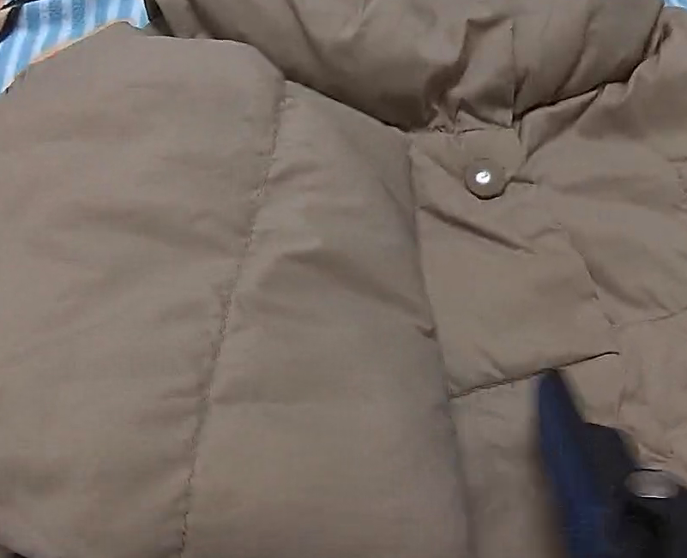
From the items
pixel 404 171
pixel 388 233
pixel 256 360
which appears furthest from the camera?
pixel 404 171

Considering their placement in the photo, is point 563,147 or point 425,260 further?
point 563,147

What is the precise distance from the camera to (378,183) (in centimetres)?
14.9

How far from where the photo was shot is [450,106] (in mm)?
180

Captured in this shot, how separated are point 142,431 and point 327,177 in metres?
0.080

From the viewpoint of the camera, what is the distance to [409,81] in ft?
0.562

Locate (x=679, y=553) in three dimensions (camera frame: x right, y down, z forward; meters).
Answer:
(0.048, 0.043, 0.060)

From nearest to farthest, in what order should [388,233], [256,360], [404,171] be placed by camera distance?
[256,360] → [388,233] → [404,171]

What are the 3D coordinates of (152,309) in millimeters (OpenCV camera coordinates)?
(-39, 7, 103)

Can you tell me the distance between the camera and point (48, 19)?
0.776ft

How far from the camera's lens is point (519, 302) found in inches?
6.01

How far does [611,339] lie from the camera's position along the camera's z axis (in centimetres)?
14.6

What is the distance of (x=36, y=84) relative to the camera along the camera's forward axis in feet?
0.540

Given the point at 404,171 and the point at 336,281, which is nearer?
the point at 336,281

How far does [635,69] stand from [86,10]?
0.280 metres

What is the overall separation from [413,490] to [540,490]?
0.046 meters

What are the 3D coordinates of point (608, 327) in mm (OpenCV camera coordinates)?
(81, 16, 149)

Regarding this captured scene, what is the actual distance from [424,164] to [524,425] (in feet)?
0.303

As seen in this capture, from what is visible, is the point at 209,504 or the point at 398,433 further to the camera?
the point at 398,433

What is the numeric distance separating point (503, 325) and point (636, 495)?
7.8cm

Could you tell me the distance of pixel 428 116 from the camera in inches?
7.05

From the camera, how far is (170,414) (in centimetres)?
8.9

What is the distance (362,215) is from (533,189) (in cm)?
7.4
